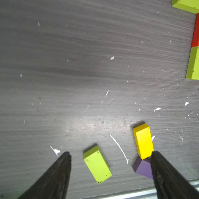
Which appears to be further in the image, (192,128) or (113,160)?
(192,128)

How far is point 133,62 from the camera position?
0.20 meters

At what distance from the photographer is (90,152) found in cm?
20.2

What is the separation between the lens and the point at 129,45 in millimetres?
188

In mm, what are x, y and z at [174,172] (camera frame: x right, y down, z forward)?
(47, 43, 67)

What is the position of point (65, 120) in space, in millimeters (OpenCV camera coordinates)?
(-57, 32, 195)

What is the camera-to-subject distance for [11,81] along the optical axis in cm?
17.3

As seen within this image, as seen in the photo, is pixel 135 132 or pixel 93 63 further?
pixel 135 132

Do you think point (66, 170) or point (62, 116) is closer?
point (66, 170)

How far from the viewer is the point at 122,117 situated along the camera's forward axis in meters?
0.21

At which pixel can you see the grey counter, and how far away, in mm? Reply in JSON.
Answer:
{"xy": [33, 68], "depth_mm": 174}

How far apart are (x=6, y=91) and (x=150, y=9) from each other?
0.26m

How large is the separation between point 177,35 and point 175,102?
0.12 metres

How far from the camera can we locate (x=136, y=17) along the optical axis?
0.595 feet

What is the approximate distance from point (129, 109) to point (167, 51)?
5.00 inches

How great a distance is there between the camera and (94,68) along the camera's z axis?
18.7 cm

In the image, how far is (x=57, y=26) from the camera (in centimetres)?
16.8

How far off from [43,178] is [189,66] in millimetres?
279
